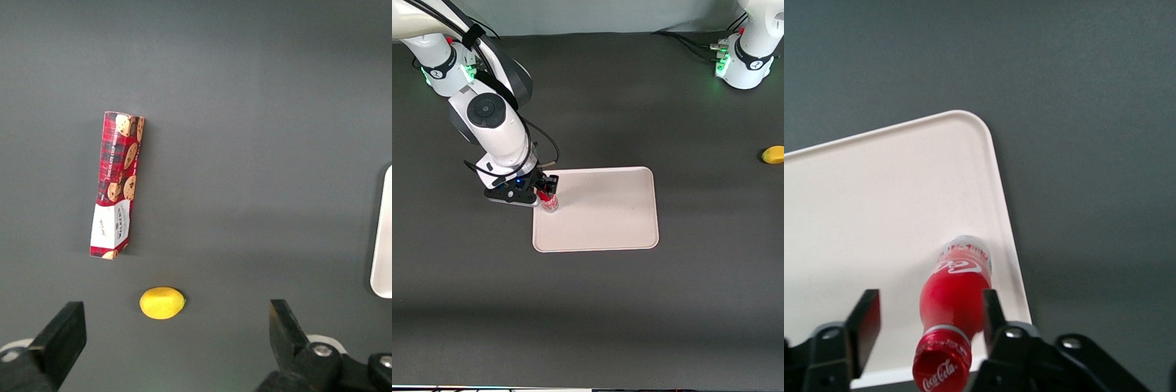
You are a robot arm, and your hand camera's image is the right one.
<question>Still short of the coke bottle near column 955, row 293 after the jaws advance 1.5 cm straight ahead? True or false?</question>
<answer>true</answer>
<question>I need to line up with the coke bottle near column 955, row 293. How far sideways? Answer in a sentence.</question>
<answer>Compared with the fingertips, the coke bottle near column 955, row 293 sits off to the side by 1.5 cm right.</answer>
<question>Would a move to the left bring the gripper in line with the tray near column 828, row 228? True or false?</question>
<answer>true</answer>
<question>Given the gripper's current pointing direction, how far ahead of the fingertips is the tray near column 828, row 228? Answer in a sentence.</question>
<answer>The forward distance from the fingertips along the gripper's pointing direction to the tray near column 828, row 228 is 17.9 cm.</answer>
